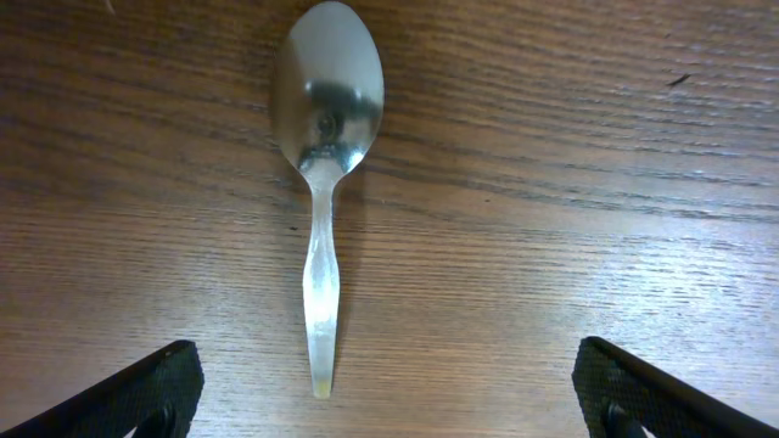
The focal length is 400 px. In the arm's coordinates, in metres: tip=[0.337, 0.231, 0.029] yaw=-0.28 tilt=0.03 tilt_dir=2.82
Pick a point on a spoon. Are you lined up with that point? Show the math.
Spoon: at (329, 86)
Where the gripper would land: (391, 270)
Offset right in the picture ≈ -0.015 m
Offset up in the picture ≈ 0.060 m
Picture right, in the arm's axes = (cos(yaw), sin(yaw)) = (cos(-0.28), sin(-0.28)) = (0.961, -0.276)
Picture up, in the arm's axes = (-sin(yaw), cos(yaw)) = (0.276, 0.961)
Move = offset right · picture right + offset up · picture up = -0.015 · (0.961, -0.276) + 0.060 · (0.276, 0.961) = (0.002, 0.062) m
New position = tip + move = (0.337, 0.231) + (0.002, 0.062) = (0.339, 0.293) m
Distance to move = √(0.002² + 0.062²) = 0.062 m
Lined up (within 0.02 m)? 0.062 ≥ 0.02, so no
